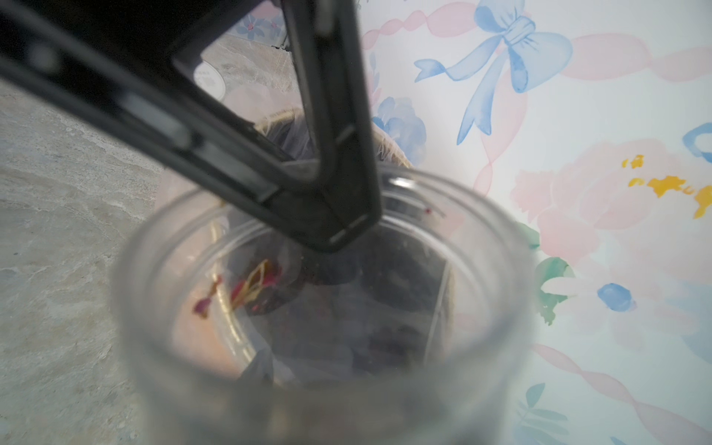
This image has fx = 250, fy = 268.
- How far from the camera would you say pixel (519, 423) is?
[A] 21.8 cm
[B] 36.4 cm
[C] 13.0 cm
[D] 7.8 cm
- [B]
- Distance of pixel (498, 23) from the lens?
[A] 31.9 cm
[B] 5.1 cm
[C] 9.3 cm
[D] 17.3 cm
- [A]
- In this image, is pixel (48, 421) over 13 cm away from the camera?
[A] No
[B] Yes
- [B]
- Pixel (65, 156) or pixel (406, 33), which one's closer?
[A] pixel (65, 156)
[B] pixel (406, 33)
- [A]
